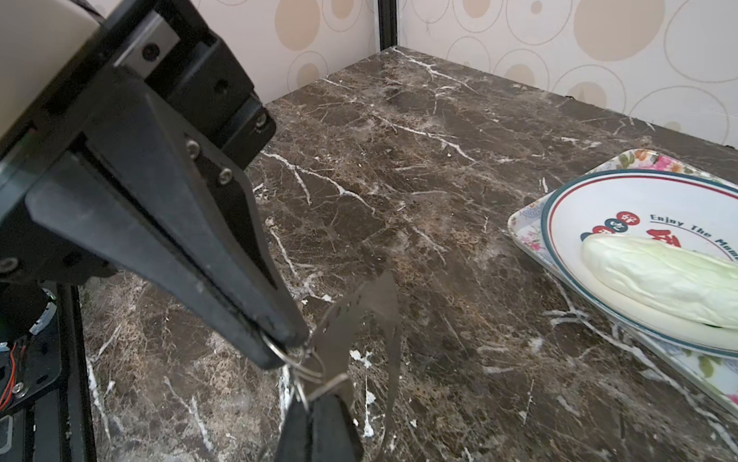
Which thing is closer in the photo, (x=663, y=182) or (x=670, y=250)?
(x=670, y=250)

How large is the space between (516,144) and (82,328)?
56.7cm

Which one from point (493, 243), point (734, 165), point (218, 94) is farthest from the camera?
point (734, 165)

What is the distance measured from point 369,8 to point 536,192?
577 millimetres

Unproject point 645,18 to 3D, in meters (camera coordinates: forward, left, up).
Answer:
(0.518, -0.346, 0.254)

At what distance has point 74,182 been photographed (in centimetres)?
8.7

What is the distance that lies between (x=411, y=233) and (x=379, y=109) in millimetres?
277

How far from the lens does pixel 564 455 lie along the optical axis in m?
0.277

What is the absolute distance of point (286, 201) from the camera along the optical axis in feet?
1.561

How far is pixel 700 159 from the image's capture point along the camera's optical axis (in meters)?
0.475

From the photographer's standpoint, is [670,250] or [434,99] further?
[434,99]

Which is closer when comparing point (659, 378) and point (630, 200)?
point (659, 378)

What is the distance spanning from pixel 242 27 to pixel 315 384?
69.6 centimetres

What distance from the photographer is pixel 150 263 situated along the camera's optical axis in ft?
0.294

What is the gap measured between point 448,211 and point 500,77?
0.331 m

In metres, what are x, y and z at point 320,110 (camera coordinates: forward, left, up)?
(0.640, 0.089, 0.200)

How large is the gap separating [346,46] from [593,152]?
53.6cm

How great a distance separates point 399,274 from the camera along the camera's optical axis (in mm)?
385

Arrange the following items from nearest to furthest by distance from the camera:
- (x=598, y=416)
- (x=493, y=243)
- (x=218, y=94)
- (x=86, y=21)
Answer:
(x=86, y=21) < (x=218, y=94) < (x=598, y=416) < (x=493, y=243)

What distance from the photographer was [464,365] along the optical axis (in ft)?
1.049

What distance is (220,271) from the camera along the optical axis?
0.304ft

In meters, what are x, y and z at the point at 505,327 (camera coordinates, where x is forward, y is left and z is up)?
(0.342, -0.113, -0.075)

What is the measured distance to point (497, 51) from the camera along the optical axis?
684mm
